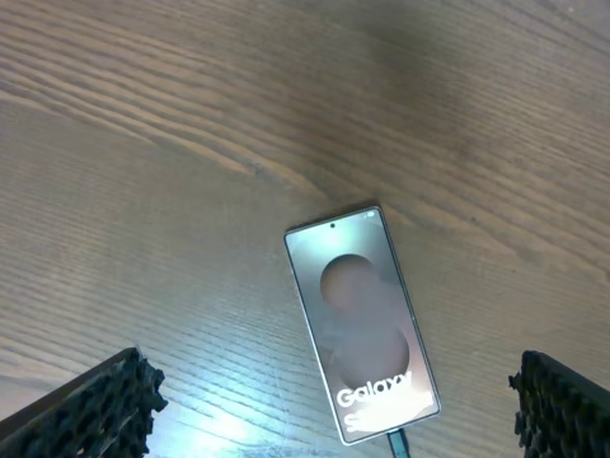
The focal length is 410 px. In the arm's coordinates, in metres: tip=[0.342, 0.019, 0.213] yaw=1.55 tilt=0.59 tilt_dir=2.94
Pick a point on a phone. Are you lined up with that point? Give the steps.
Phone: pixel (361, 322)
Spot straight below the gripper: (310, 310)
Error right in the image ≈ 0.039 m
Error up in the image ≈ -0.009 m
Image right, in the arm's axes = (cos(yaw), sin(yaw)) = (cos(1.55), sin(1.55)) = (0.021, 1.000)
Image up, in the arm's axes = (-sin(yaw), cos(yaw)) = (-1.000, 0.021)
Move = error right · image right + error up · image up = 0.039 · (0.021, 1.000) + (-0.009) · (-1.000, 0.021) = (0.010, 0.039) m
Goal = tip + move = (0.342, 0.019) + (0.010, 0.039) = (0.352, 0.058) m
Distance to move = √(0.010² + 0.039²) = 0.040 m
Lined up (within 0.02 m)? 0.040 ≥ 0.02, so no
